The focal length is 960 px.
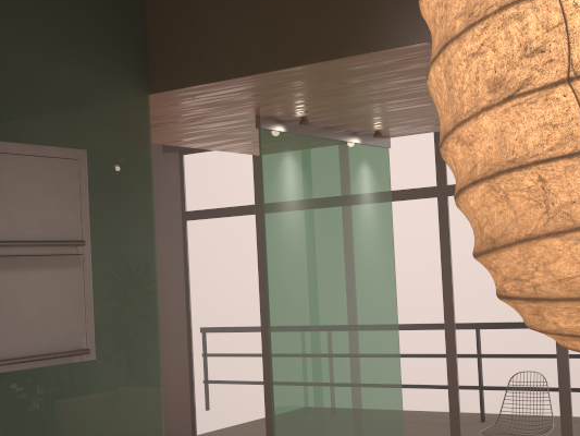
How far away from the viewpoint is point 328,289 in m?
5.41

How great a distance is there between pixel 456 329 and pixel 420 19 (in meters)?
5.13

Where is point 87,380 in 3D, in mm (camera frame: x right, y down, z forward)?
(-808, 654, 3931)

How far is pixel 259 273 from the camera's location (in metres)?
9.56

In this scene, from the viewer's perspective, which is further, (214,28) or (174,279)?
(174,279)

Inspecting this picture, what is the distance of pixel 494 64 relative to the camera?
37cm

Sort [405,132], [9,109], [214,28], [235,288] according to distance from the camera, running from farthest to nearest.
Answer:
1. [235,288]
2. [405,132]
3. [214,28]
4. [9,109]

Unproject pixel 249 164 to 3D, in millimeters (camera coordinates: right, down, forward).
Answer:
(-395, -536, 9657)

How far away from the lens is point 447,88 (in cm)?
42

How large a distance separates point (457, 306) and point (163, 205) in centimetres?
360

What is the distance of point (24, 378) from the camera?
12.1ft

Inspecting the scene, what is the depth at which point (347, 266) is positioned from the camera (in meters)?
5.59

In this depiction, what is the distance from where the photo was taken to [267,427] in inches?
373

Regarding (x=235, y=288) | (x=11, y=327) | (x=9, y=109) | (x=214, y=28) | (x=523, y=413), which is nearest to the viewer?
(x=11, y=327)

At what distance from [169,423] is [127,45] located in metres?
6.70

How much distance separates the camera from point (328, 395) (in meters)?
5.33

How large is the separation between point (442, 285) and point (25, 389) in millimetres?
5206

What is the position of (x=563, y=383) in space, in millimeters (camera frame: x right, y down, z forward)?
(2228, 1348, 7672)

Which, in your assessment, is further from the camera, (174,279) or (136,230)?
(174,279)

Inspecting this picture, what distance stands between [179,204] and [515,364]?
405 cm

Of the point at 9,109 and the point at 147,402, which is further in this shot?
the point at 147,402

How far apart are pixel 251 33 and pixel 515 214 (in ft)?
12.1

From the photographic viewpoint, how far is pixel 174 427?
1021cm
